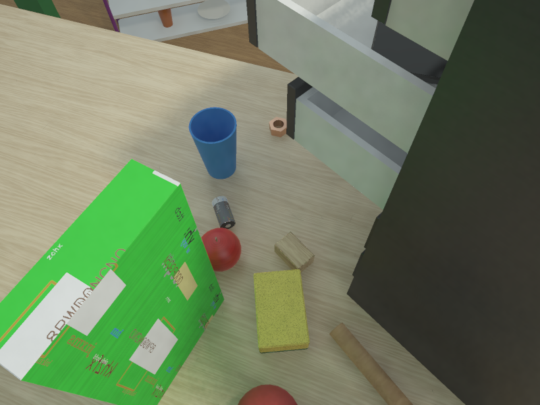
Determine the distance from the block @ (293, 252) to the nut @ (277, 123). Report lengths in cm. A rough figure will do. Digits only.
28
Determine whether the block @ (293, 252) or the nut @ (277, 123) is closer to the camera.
block
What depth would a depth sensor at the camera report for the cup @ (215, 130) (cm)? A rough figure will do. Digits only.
69
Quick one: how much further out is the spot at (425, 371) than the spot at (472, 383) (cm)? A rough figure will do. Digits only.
7
